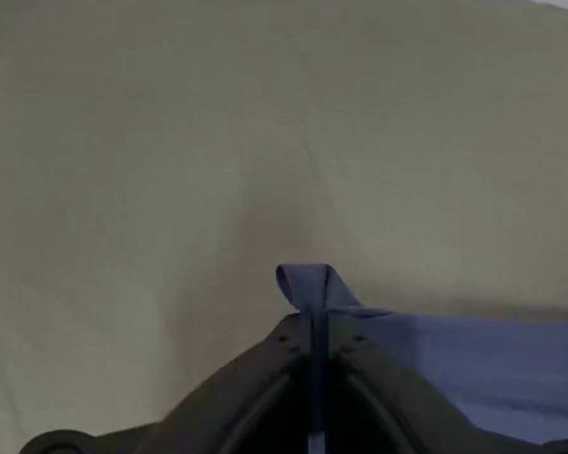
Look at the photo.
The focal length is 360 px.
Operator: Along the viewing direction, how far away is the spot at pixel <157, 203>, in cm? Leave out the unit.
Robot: 25.6
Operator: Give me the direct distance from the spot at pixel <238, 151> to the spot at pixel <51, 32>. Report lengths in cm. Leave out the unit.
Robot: 42.9
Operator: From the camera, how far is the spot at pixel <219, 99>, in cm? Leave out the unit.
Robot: 32.3
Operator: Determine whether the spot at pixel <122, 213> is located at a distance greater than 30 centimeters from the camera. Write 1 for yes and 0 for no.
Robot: 0
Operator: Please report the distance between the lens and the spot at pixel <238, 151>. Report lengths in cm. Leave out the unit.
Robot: 28.5
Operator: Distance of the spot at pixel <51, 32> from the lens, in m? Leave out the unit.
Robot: 0.432
